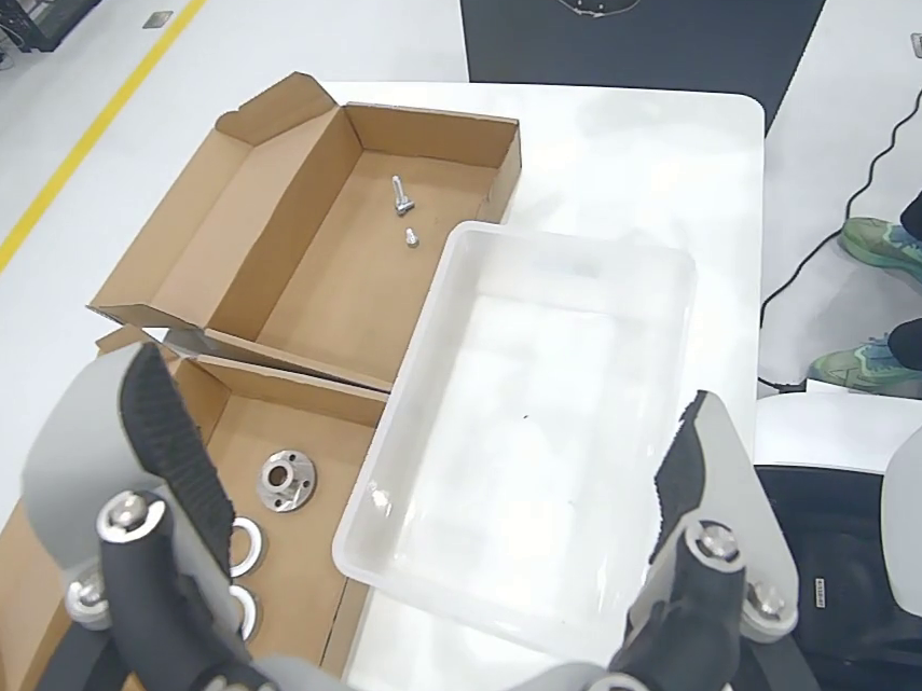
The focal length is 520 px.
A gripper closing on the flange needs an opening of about 54 millimeters.
